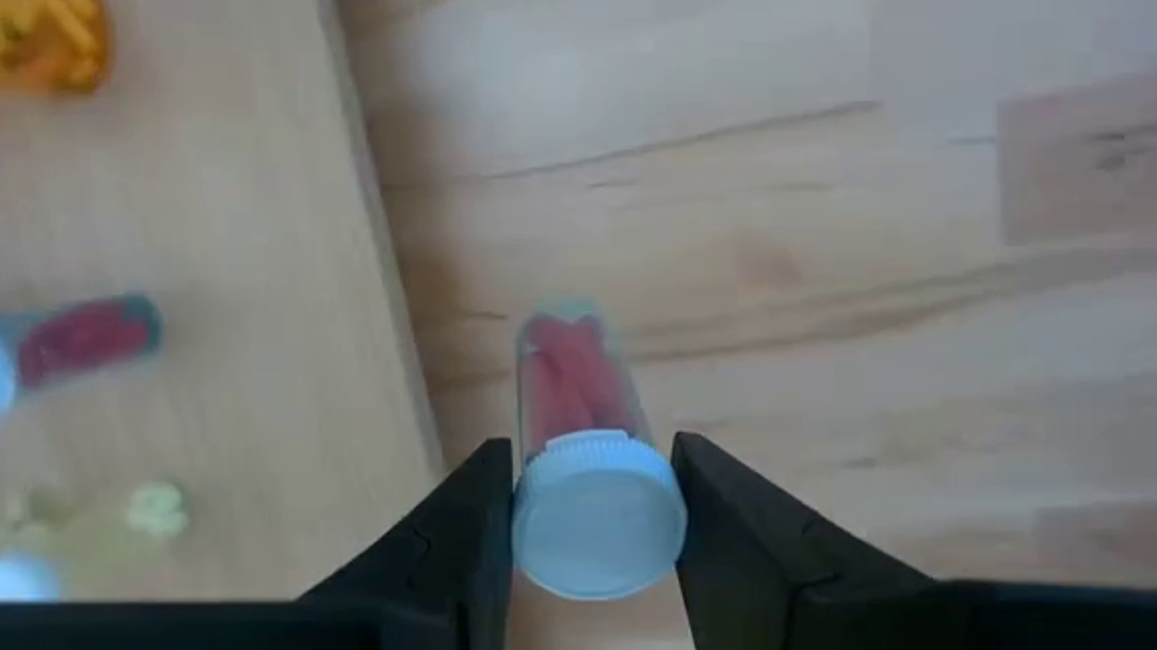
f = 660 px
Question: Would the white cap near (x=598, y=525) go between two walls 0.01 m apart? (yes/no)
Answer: no

